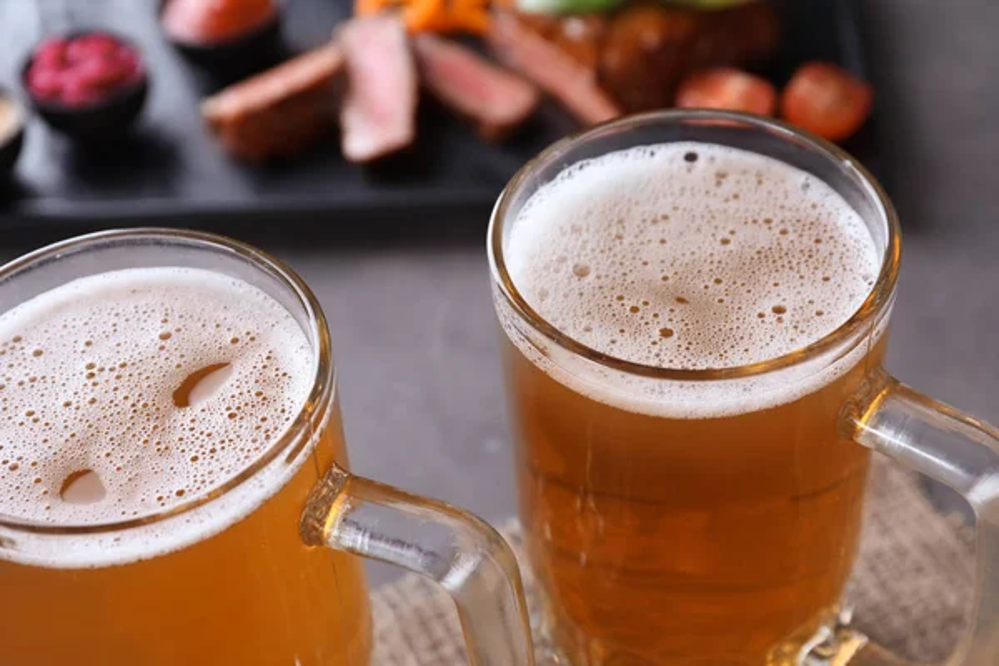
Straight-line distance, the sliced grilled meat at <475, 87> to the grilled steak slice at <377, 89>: 3.5cm.
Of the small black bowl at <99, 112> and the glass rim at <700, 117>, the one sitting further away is the small black bowl.
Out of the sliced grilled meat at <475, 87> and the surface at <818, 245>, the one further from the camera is the sliced grilled meat at <475, 87>.
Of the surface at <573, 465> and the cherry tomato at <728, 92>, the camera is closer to the surface at <573, 465>.
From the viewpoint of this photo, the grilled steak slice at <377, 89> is 73.0cm away.
